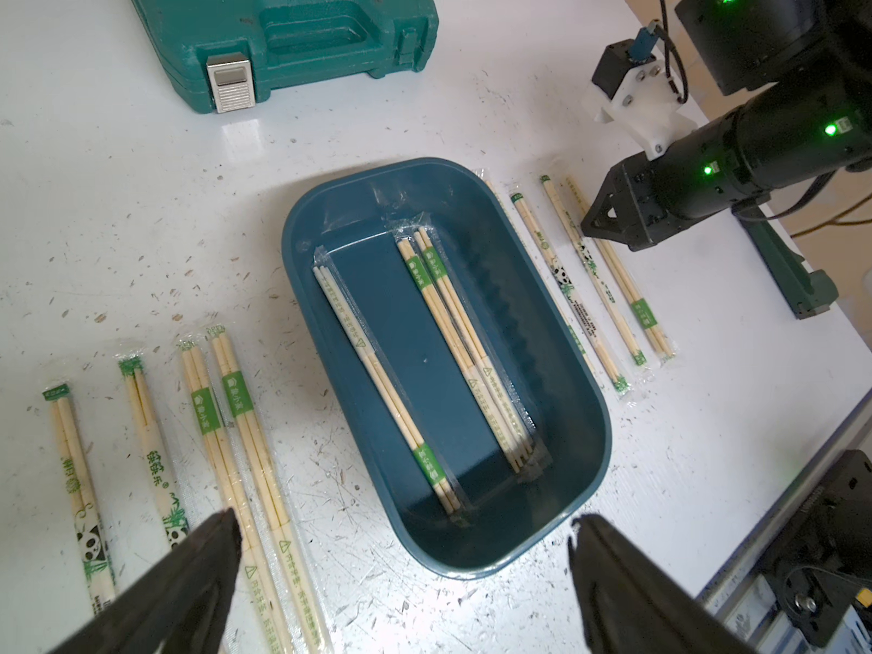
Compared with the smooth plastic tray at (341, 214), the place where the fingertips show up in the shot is lower.
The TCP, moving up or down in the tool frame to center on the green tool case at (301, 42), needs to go 6 inches up.
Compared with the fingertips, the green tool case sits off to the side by 4 inches to the left.
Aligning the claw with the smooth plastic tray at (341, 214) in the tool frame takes 2 inches to the left and 1 inch up.
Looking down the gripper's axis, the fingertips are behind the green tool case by 13 inches.
